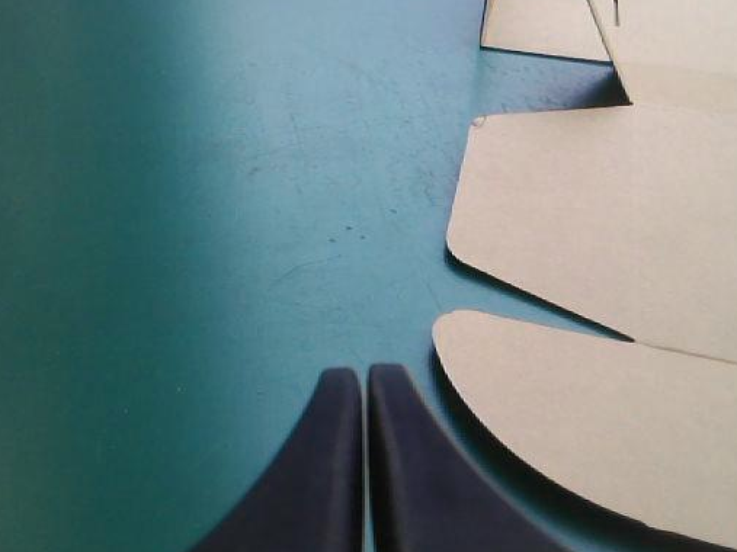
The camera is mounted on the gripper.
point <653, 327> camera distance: 0.359 m
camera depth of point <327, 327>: 0.353 m
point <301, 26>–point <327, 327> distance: 0.333 m
